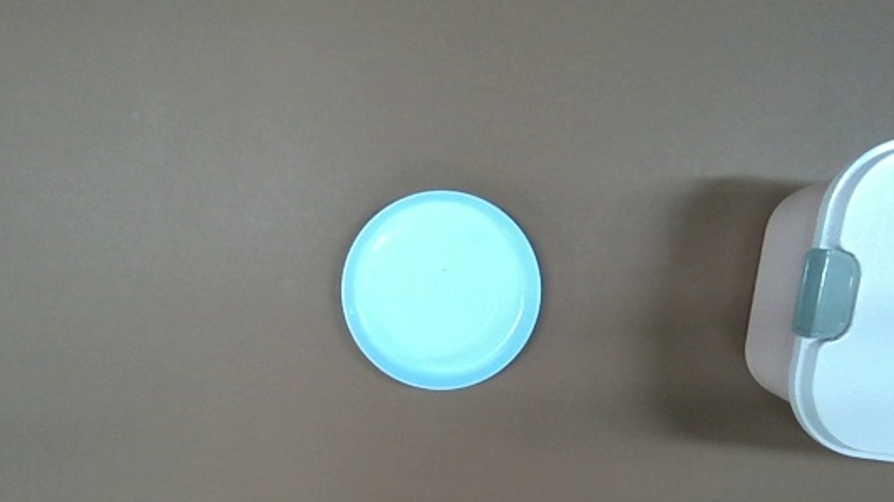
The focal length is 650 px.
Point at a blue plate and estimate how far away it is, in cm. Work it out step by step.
Location: (439, 278)
Edges: (441, 191), (441, 389)
Size in the image = 389 - 191 = 198 px
Physical size ~ 18.5 cm
Depth = focal length * physical size / size in the image = 650 * 18.5 / 198 = 60.7 cm
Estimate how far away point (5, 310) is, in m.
0.63
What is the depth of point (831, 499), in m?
0.65
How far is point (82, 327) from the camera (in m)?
0.63
